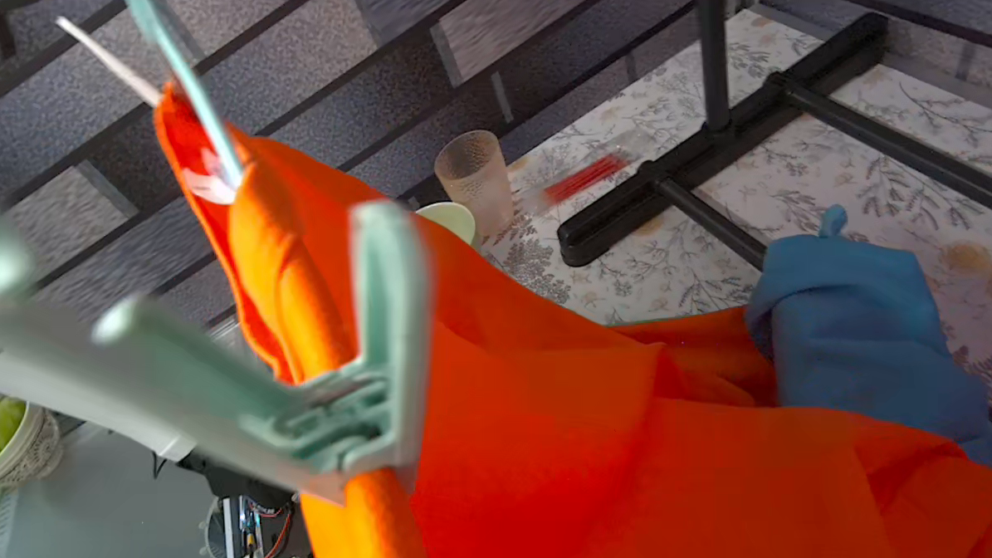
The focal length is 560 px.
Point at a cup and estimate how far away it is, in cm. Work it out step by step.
Location: (469, 167)
Opposite edges: (456, 138), (504, 228)
Size in pixels = sqrt((504 - 456)^2 + (228 - 138)^2) = 102 px
Physical size: about 11.4 cm
Depth = focal length * physical size / size in pixels = 560 * 11.4 / 102 = 62.6 cm
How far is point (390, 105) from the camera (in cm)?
71.1
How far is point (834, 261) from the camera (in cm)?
32.9
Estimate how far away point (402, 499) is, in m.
0.083
